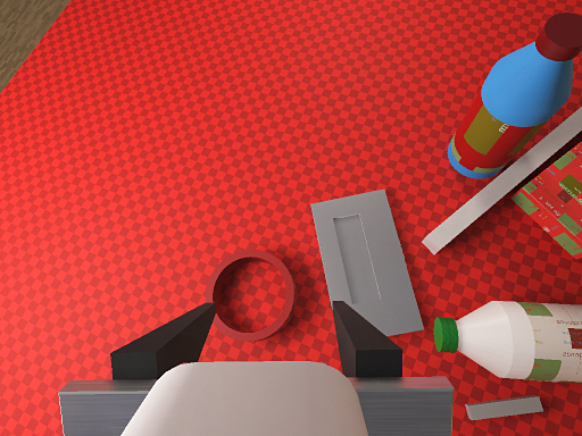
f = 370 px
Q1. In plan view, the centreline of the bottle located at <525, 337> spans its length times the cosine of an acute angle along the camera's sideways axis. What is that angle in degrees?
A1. 4 degrees

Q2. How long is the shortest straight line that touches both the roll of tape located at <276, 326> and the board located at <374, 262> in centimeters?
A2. 3.3 centimetres

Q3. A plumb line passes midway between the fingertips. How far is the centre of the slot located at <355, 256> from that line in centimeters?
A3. 8.5 centimetres

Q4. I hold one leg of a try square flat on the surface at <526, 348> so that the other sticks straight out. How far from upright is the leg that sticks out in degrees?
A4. 12 degrees

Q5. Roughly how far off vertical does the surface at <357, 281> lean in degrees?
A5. 90 degrees

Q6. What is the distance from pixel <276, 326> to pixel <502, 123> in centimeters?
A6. 27.3 centimetres

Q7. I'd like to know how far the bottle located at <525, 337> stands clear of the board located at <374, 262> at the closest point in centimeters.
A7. 1.1 centimetres

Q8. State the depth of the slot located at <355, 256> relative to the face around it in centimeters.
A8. 0.3 centimetres

